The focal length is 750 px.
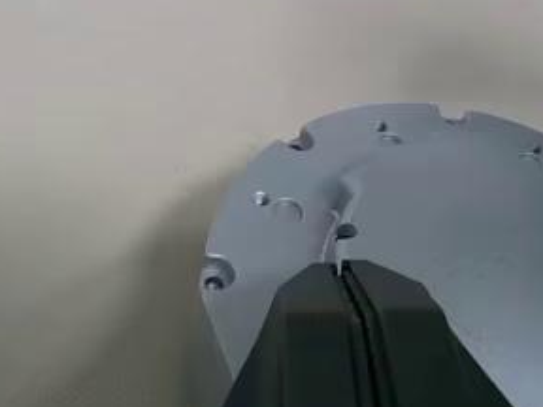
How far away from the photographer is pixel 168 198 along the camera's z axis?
15.5 centimetres

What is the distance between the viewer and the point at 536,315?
11.1cm

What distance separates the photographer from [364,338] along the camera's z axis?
2.81 inches

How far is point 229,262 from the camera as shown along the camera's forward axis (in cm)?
11.5

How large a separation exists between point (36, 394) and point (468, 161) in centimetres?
8.4

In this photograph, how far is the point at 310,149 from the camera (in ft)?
0.431

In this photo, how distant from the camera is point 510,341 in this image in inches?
4.22

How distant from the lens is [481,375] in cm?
6.9

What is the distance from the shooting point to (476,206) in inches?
4.82

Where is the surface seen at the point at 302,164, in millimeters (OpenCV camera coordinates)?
(5, -7, 129)

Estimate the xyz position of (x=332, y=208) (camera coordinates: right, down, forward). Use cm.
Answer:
(1.0, 0.1, 12.2)

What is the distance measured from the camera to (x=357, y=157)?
130 millimetres

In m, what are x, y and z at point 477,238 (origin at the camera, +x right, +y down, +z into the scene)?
(0.033, 0.006, 0.118)
